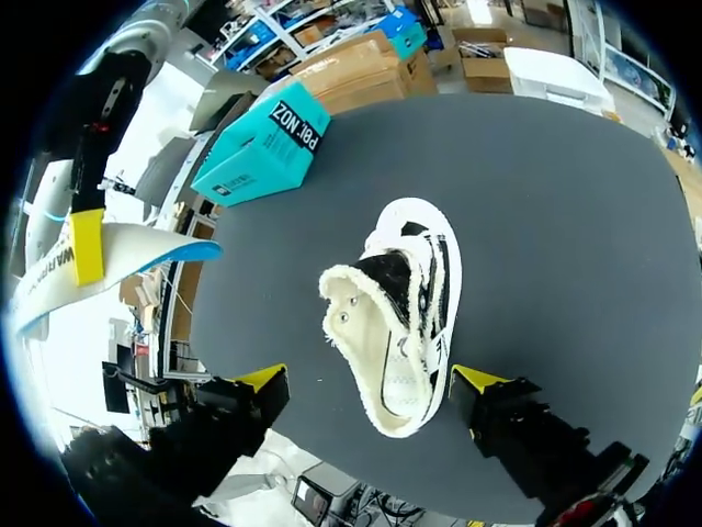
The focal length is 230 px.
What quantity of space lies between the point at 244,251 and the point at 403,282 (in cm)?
42.5

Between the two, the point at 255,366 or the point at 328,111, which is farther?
the point at 328,111

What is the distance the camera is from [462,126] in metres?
0.30

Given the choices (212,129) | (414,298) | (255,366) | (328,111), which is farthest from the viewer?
(212,129)

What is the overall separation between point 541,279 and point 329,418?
323 mm

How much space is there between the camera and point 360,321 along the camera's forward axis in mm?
217

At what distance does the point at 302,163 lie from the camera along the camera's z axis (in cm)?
42.0

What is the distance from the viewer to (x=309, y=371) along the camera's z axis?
12.21 inches

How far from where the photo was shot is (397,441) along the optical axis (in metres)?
0.23

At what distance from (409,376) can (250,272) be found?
0.37 metres

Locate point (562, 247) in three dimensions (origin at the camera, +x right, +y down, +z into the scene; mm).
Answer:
(234, -38, 198)

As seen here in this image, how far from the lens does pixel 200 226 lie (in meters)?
1.20

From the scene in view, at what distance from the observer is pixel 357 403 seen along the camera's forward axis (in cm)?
26.7

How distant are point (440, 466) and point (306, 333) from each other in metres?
0.26

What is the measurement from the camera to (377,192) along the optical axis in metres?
0.34

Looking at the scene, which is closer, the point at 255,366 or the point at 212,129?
the point at 255,366

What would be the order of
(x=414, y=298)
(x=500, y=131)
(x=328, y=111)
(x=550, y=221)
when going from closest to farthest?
(x=414, y=298) → (x=550, y=221) → (x=500, y=131) → (x=328, y=111)

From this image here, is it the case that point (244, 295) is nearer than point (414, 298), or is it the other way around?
point (414, 298)

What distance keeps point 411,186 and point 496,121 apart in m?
0.20

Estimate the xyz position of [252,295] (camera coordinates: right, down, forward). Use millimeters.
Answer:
(-219, 32, 412)

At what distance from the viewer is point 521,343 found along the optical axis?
20.1cm

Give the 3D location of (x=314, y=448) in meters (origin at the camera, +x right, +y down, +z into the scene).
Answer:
(-0.077, 0.256, 0.275)

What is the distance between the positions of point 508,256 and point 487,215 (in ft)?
0.19
